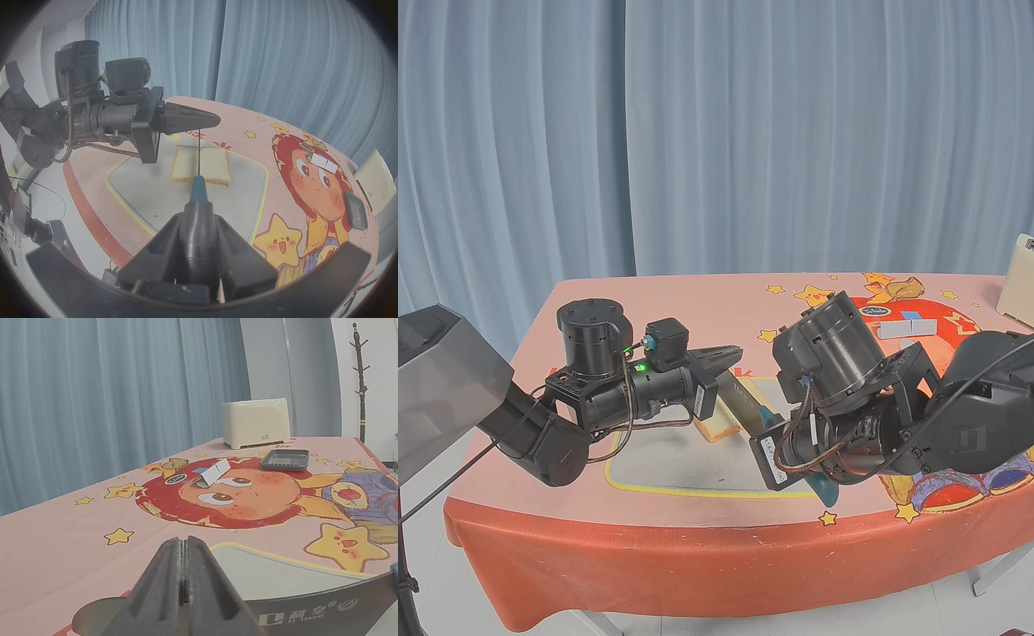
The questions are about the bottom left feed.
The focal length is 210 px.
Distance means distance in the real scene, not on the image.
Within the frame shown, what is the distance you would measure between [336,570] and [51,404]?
103.8 centimetres

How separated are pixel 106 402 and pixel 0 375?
0.52 m

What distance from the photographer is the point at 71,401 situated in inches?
30.34

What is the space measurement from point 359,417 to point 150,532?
8.779 ft

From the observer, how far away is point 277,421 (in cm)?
67.3

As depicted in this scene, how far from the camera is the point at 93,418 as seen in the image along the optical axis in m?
0.92

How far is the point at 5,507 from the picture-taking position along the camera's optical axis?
23.83 inches

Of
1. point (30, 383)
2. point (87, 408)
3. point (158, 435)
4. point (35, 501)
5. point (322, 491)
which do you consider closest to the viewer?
point (322, 491)

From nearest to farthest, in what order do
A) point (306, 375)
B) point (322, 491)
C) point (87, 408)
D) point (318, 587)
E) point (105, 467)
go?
point (318, 587)
point (322, 491)
point (87, 408)
point (105, 467)
point (306, 375)

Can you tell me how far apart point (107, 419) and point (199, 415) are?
91.8 cm

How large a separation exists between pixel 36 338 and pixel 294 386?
279.0 centimetres

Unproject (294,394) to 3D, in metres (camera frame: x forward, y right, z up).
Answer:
(2.487, 1.301, 1.053)

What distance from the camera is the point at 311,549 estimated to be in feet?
0.66

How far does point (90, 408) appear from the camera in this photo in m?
0.89

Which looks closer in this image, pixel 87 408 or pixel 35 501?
pixel 35 501

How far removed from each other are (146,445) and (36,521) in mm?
1042

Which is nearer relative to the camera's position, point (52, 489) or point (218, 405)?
point (52, 489)

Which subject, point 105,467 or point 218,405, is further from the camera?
point 218,405

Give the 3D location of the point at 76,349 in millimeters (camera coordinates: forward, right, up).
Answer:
(752, -589, 602)

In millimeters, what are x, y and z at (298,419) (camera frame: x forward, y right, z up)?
(2578, 1361, 734)

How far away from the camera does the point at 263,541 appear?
22.5 cm

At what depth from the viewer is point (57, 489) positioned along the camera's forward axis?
0.80 m

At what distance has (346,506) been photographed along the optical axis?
0.860 ft
